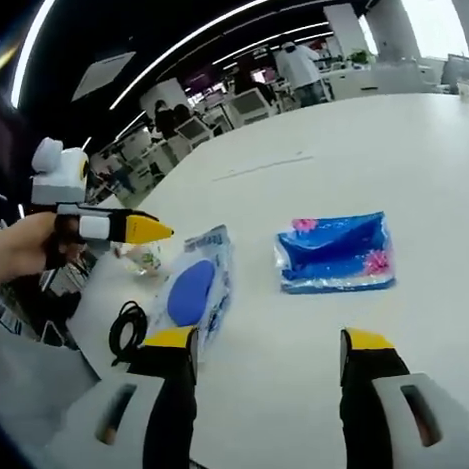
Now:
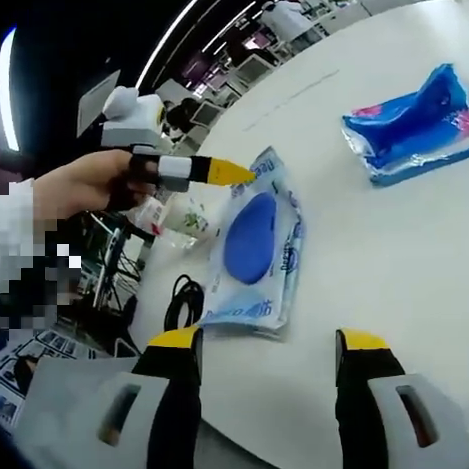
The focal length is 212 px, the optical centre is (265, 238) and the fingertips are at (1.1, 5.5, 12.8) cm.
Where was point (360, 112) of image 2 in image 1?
[299, 222]
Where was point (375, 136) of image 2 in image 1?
[296, 255]
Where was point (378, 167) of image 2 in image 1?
[289, 279]
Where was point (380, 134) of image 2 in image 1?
[300, 255]
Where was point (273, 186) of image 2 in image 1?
[216, 259]
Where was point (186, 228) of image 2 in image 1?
[143, 263]
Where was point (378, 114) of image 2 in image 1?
[312, 230]
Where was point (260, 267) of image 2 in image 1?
[192, 318]
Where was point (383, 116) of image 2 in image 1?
[311, 239]
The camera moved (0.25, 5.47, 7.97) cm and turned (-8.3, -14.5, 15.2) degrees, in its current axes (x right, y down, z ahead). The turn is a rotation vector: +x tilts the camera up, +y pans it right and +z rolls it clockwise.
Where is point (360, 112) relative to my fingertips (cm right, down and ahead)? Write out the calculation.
Match in image 1: (299, 222)
Lens distortion: too large to triangulate
Depth ≈ 18.3 cm
Right of the camera ≈ 10.2 cm
Down from the camera ≈ -13.6 cm
From the fingertips = (right, down, depth) - fingertips = (10.2, -13.6, 18.3) - (1.1, 5.5, 12.8) = (9.1, -19.1, 5.5) cm
Between the fingers? no
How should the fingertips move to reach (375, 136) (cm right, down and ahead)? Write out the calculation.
Match in image 1: (296, 255)
Lens distortion: too large to triangulate
Depth ≈ 14.9 cm
Right of the camera ≈ 9.4 cm
Down from the camera ≈ -8.8 cm
From the fingertips = (right, down, depth) - fingertips = (9.4, -8.8, 14.9) - (1.1, 5.5, 12.8) = (8.3, -14.3, 2.1) cm
Between the fingers? no
